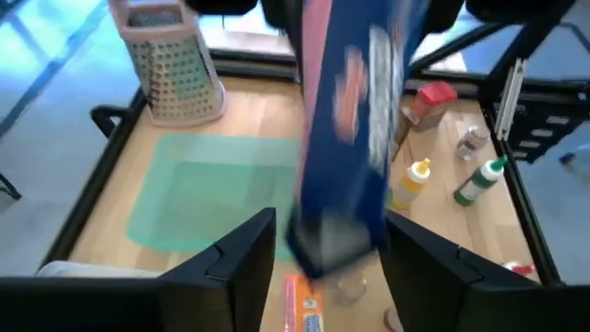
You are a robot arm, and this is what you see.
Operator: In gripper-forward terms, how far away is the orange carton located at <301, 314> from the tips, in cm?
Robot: 13.5 centimetres or so.
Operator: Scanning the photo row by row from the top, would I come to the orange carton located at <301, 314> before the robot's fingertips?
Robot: No.
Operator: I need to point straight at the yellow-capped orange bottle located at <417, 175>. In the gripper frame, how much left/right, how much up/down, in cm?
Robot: Move the gripper 16.3 centimetres right and 10.2 centimetres down.
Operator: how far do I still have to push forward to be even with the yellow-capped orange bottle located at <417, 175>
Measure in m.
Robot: 0.309 metres from the fingertips.
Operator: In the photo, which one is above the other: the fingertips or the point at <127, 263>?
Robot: The fingertips appear above the point at <127, 263> in the photo.
